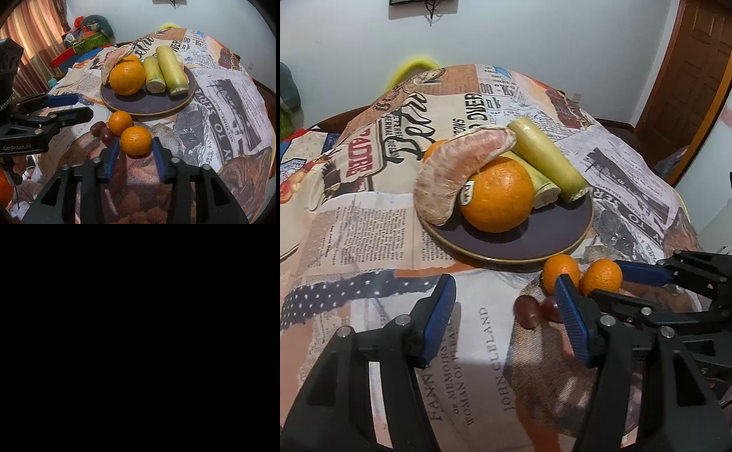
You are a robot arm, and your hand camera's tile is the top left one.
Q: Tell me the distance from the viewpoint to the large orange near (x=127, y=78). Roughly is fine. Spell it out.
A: sixteen centimetres
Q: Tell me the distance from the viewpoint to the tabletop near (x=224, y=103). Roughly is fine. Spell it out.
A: fourteen centimetres
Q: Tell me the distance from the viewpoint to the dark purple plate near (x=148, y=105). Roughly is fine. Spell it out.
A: seventeen centimetres
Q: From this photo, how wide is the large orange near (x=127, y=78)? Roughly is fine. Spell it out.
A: seven centimetres
